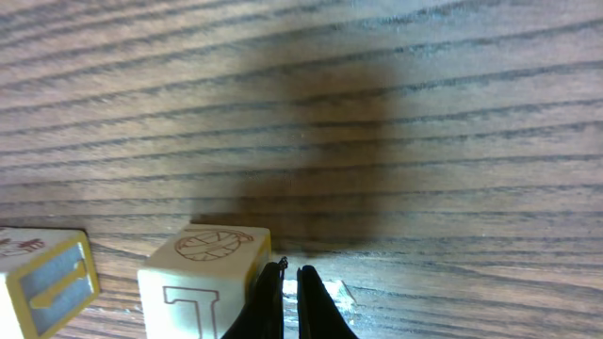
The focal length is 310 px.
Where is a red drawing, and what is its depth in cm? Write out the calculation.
Pixel: (214, 244)
Opposite edges: (174, 244), (239, 244)
Apparent size = 239 − 174 = 65 px
Actual size ≈ 2.1 cm
Depth = focal length × actual size ÷ apparent size = 310 × 2.1 ÷ 65 = 10.0 cm
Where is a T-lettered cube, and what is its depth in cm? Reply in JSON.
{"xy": [198, 276], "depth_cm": 8.2}
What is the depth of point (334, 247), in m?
0.10
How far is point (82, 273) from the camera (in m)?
0.12
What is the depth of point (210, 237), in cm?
10.1
